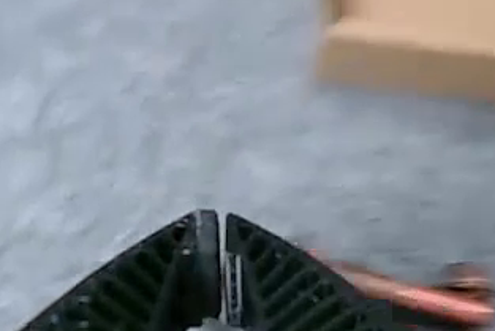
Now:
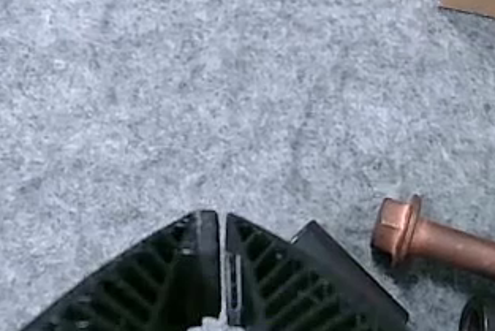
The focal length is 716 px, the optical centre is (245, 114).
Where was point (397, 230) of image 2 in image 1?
hidden
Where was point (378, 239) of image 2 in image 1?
hidden
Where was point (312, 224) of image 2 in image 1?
hidden
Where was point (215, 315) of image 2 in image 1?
on the gripper
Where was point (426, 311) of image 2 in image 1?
hidden
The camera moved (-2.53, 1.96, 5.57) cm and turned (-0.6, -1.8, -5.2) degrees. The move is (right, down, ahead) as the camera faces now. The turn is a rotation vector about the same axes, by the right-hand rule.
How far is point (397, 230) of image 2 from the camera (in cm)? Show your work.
Match in image 1: hidden, so can't triangulate
Depth ≈ 17.8 cm
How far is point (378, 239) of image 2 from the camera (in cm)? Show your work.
Match in image 1: hidden, so can't triangulate
Depth ≈ 18.2 cm
